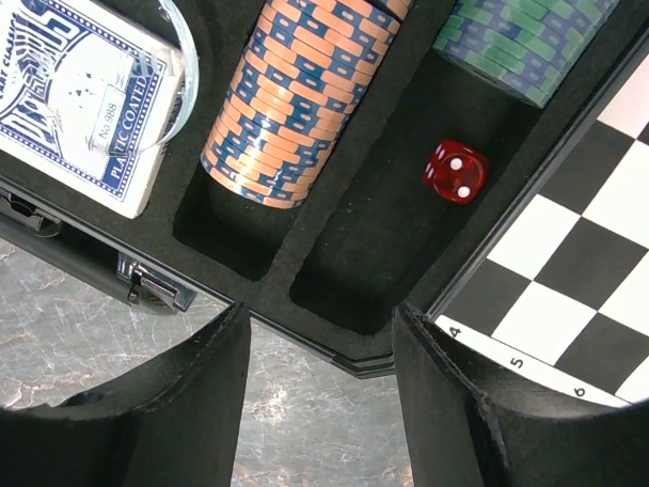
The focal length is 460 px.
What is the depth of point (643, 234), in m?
0.207
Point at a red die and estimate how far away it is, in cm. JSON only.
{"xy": [458, 168], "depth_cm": 16.3}
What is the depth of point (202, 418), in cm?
9.0
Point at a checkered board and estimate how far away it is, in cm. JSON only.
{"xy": [618, 299], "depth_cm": 22.2}
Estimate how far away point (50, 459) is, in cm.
4.7
